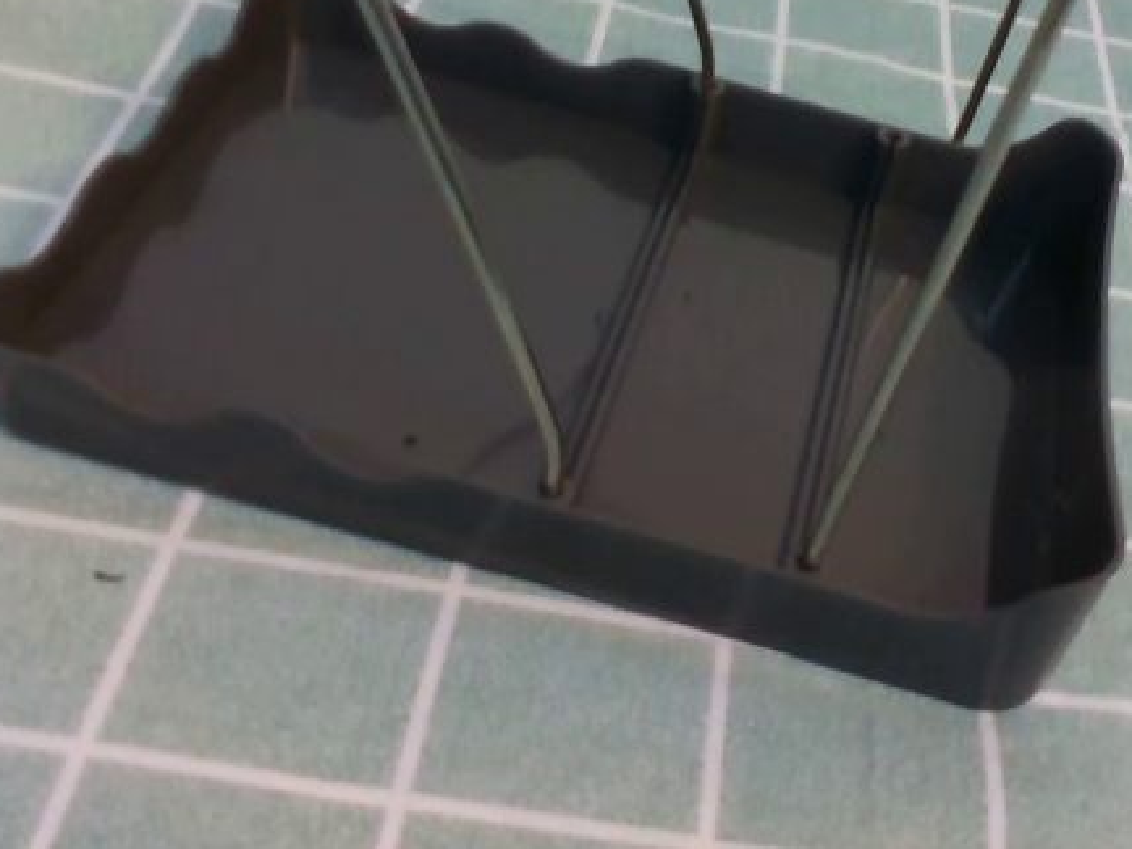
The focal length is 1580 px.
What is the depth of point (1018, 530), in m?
0.344
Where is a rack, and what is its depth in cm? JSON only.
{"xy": [336, 444], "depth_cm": 29.7}
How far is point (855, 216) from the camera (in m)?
0.417
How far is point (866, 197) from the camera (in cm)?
42.0
